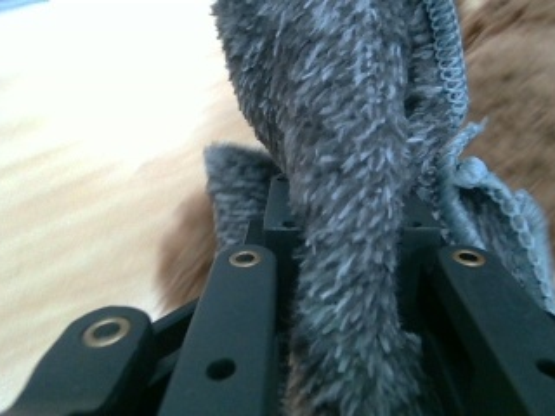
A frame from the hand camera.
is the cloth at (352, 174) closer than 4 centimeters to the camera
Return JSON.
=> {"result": false}
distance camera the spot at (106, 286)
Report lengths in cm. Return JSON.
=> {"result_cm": 21.2}
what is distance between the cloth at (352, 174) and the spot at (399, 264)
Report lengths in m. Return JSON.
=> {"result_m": 0.022}
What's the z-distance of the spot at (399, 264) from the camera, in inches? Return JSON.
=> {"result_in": 3.2}
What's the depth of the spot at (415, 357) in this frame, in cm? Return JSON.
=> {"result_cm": 7.4}
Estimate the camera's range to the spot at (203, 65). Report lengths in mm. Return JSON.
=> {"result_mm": 318}
